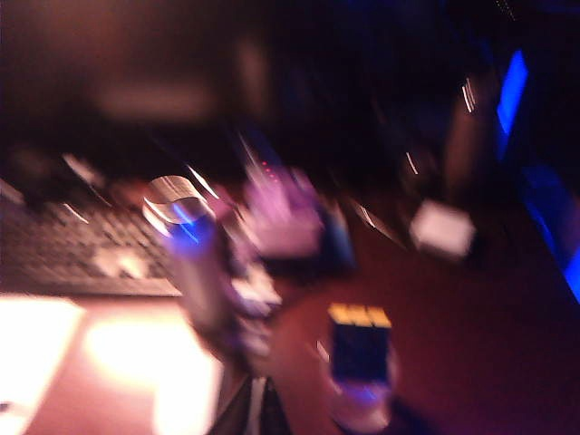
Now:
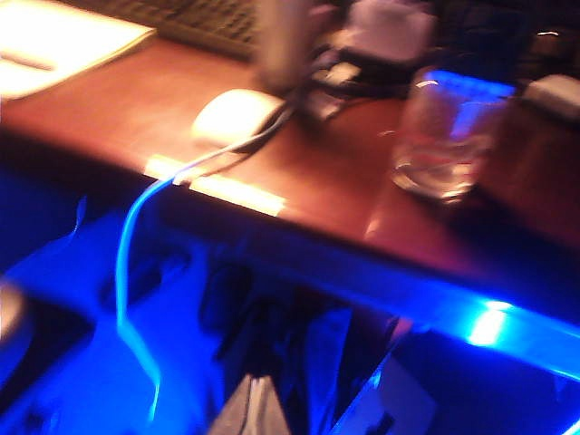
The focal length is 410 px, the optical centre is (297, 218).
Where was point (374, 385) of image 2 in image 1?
out of view
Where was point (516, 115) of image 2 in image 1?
[410, 273]
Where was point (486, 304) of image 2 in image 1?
out of view
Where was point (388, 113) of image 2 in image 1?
[309, 320]
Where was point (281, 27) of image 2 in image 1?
[201, 293]
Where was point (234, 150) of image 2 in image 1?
out of view
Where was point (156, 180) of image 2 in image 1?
out of view
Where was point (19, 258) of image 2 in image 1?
out of view
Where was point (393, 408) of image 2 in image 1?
out of view
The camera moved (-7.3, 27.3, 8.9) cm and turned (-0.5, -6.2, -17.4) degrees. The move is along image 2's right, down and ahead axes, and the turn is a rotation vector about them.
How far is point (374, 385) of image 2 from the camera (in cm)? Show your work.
Match in image 1: out of view, so can't triangulate
Depth ≈ 82.7 cm
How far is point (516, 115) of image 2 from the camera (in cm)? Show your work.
Match in image 1: (410, 273)
Lens distortion: small
Without the rotation = (410, 273) rotated by (0.5, 6.2, 17.4) degrees = (436, 310)
Parallax in y = 310 - 115 = 195 px
Pixels from centre = 310 - 218 = 92 px
Depth = (focal length · move down - pixels from centre · move ahead) / parallax = (410 · 27.3 - 92 · 8.9) / 195 = (11193 - 818.8) / 195 = 10374.2 / 195 = 53.2 cm
